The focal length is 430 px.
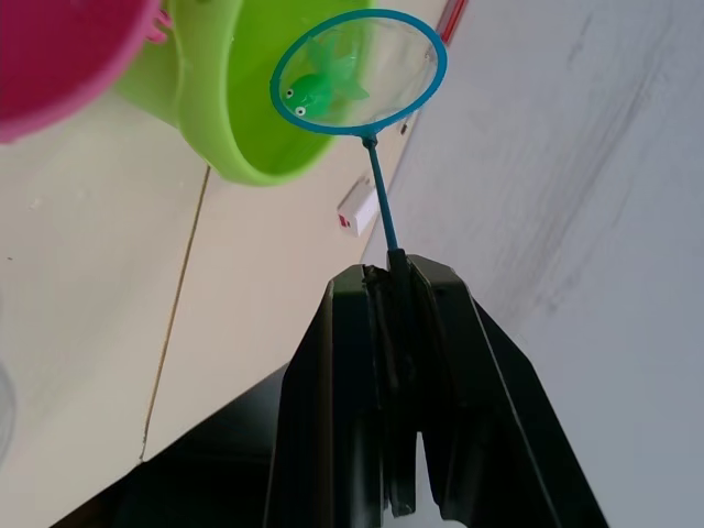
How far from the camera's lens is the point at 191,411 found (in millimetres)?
397

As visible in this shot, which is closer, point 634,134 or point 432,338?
point 432,338

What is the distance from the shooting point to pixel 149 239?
256 mm

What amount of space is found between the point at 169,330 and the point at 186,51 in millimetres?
226

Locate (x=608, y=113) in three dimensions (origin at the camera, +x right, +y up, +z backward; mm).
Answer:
(316, 180, -524)

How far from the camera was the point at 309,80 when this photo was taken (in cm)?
16.8

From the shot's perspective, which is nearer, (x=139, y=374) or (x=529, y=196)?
(x=139, y=374)

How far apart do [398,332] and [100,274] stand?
0.220 metres

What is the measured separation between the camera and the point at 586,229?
558 millimetres

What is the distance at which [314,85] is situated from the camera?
16.8cm

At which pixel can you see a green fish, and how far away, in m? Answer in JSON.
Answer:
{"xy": [322, 85], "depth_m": 0.170}

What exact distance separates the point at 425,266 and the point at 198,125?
0.362ft

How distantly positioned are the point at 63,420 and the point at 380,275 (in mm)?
270

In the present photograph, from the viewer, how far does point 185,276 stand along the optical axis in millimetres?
301

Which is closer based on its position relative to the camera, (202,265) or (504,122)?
(202,265)

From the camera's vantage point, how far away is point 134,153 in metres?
0.219

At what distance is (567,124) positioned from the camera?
21.36 inches

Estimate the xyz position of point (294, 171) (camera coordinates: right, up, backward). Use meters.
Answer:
(-0.026, 0.040, -0.192)
